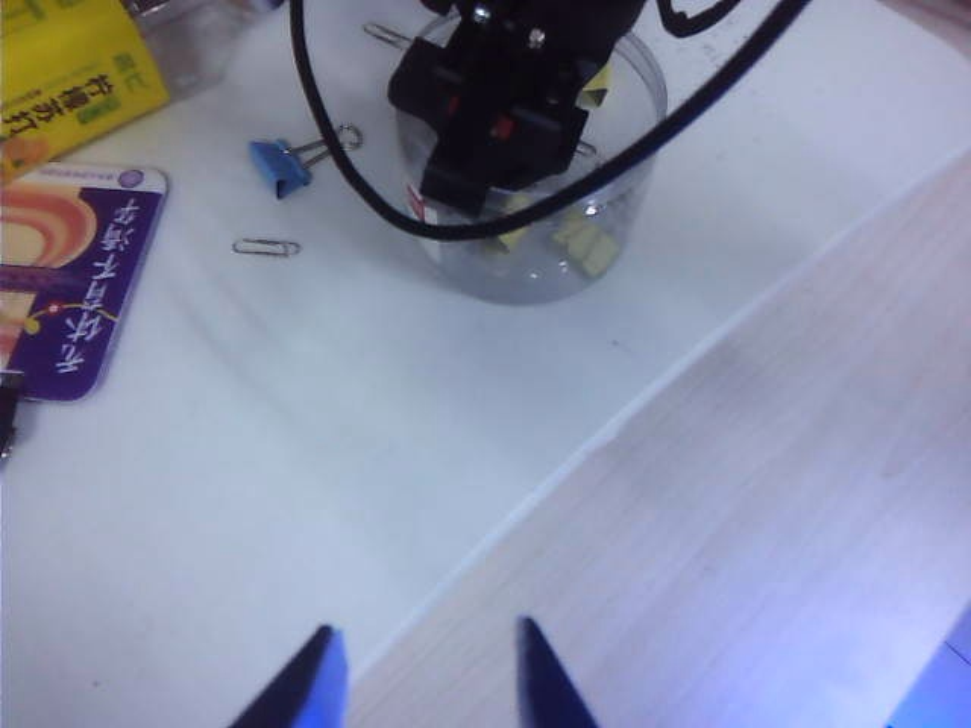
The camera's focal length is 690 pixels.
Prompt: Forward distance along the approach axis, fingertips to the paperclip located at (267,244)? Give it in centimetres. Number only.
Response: 22

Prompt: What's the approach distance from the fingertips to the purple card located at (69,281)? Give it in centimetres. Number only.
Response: 19

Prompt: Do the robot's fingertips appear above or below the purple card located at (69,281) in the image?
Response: below

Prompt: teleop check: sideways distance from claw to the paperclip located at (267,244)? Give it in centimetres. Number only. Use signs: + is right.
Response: -9

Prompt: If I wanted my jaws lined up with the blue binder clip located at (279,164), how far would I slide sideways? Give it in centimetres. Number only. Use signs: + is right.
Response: -9

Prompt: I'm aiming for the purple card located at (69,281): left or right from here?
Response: left

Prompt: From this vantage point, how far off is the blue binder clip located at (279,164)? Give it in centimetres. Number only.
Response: 30

